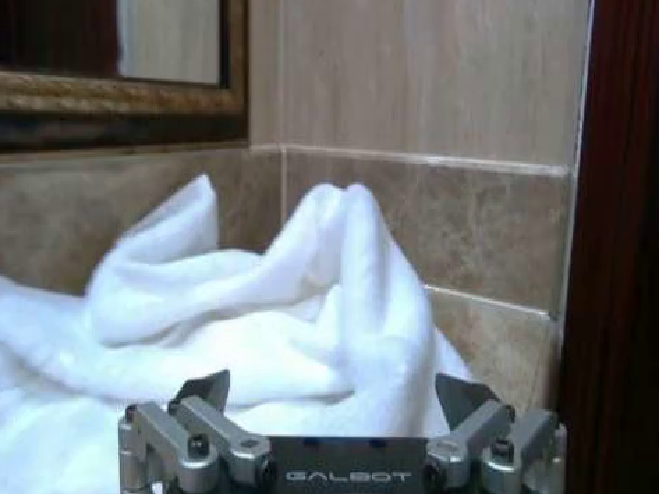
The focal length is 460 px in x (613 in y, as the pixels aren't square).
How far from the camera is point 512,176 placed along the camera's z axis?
0.452 meters

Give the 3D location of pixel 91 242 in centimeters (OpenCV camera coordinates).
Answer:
(-19.3, -0.3, 35.9)

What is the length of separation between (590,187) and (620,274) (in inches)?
2.54

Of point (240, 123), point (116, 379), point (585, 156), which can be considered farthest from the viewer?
point (240, 123)

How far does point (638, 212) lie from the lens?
40.5 centimetres

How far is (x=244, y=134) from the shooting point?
507mm

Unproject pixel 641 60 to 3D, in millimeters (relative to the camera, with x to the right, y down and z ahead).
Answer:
(266, -119, 393)

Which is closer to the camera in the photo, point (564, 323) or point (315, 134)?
point (564, 323)

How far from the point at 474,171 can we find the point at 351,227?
20.8cm

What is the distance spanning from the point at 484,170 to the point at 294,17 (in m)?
0.280

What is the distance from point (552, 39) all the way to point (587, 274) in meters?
0.171

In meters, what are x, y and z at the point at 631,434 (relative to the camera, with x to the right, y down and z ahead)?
(0.280, 0.131, 0.432)

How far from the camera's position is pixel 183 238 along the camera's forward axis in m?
0.401

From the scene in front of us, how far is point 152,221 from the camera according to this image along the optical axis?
0.395 meters

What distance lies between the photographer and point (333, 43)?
55.0cm

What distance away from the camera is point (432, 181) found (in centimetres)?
49.1

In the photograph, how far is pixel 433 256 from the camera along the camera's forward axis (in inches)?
19.50

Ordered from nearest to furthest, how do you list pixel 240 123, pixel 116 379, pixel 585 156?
pixel 116 379, pixel 585 156, pixel 240 123

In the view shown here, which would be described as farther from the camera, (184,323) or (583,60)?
(583,60)

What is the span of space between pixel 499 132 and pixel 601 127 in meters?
0.089

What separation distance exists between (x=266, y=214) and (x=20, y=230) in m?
0.276

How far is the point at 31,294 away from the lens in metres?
0.310

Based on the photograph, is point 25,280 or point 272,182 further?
point 272,182
